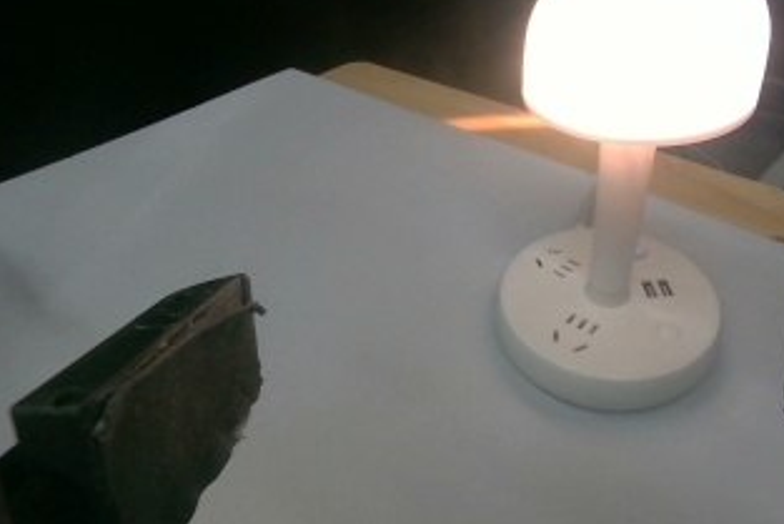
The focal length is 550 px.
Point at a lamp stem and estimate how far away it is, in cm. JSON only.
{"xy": [627, 159], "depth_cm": 22.9}
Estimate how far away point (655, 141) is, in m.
0.198
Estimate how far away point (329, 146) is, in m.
0.494
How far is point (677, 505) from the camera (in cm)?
23.6
